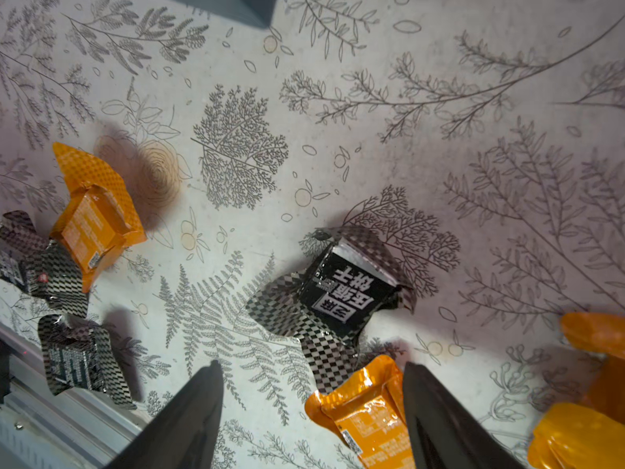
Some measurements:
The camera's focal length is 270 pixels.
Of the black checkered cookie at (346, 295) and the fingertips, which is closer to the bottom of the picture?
The fingertips are closer to the bottom edge than the black checkered cookie at (346, 295).
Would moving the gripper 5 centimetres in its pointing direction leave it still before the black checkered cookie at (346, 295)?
No
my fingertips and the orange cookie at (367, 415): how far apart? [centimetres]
Something like 5.2 centimetres.
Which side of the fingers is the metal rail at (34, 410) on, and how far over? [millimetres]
My estimate is 266 millimetres to the left.
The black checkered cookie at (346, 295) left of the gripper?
No
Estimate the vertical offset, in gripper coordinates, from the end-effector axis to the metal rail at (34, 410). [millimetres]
For the arm to point straight at the metal rail at (34, 410), its up/down shift in the tool frame is 171 millimetres down.
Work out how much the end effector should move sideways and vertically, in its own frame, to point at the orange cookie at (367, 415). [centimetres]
Shift 2.7 centimetres to the right and 4.2 centimetres down.
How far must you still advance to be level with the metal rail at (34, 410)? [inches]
About 3.7 inches along the axis.
